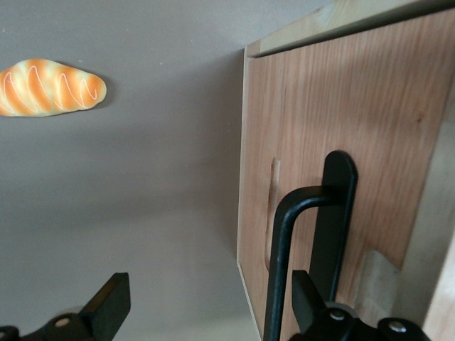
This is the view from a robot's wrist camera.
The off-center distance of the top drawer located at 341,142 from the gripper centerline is 7.3 cm right.
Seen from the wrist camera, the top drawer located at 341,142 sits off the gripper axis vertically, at 7.1 cm up.
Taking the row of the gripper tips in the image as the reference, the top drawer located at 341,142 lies above it.
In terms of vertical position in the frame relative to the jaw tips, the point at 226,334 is further down.
